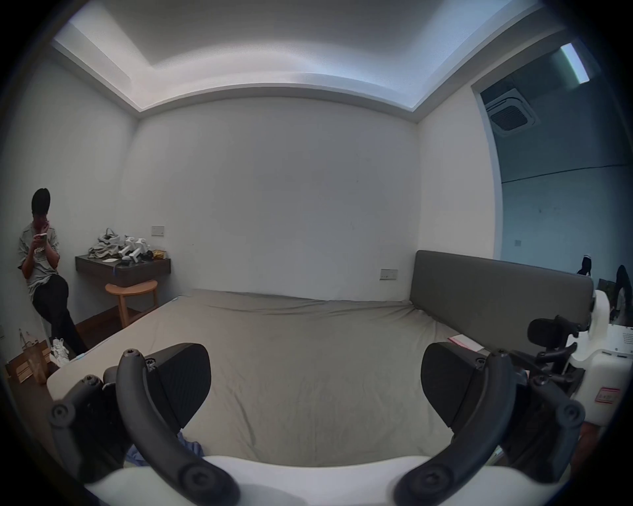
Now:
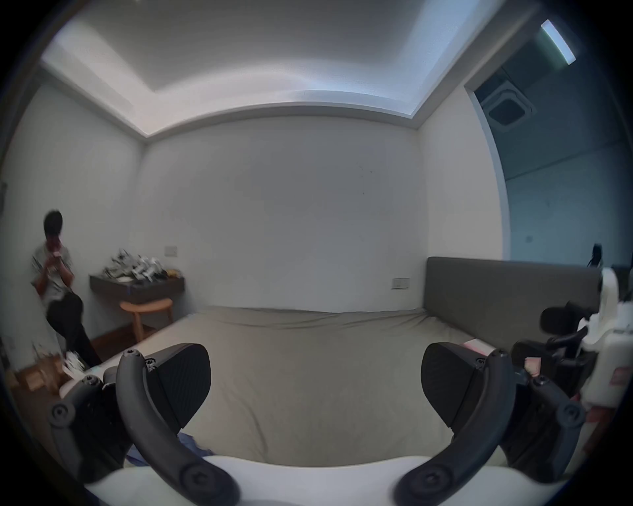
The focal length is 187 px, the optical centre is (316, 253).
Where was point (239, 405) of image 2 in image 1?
[225, 393]
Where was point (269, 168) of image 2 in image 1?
[264, 149]
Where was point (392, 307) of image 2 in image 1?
[380, 298]
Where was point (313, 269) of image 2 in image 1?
[302, 255]
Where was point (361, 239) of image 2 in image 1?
[353, 228]
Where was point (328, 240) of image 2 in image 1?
[319, 226]
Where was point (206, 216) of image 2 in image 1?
[195, 196]
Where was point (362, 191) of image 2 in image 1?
[357, 180]
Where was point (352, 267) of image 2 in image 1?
[342, 255]
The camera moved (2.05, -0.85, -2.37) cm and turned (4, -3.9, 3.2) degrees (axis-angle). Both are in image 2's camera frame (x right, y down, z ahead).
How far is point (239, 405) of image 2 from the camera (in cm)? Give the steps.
Same point in image 1: (225, 393)
Lens distortion: too large to triangulate
Depth by eye ≈ 46.1 cm
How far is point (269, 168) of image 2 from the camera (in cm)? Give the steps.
Same point in image 1: (264, 149)
Lens distortion: too large to triangulate
Depth by eye ≈ 149.8 cm
